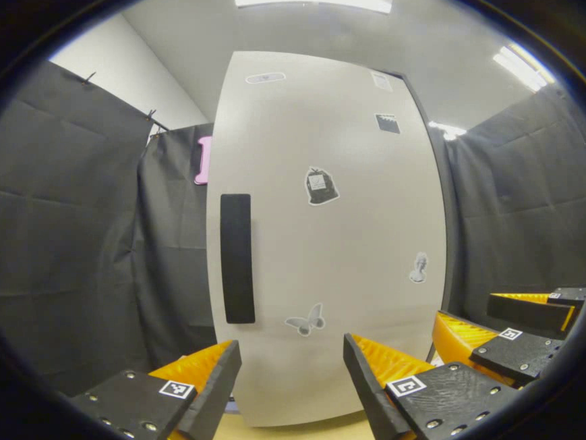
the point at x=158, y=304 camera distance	32.9 in.
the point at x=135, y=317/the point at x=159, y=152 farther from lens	The point at x=159, y=152.
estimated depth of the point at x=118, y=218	32.5 in.
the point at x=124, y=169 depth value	35.3 in.
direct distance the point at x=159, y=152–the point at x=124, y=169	10.3 in.
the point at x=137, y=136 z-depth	39.8 in.
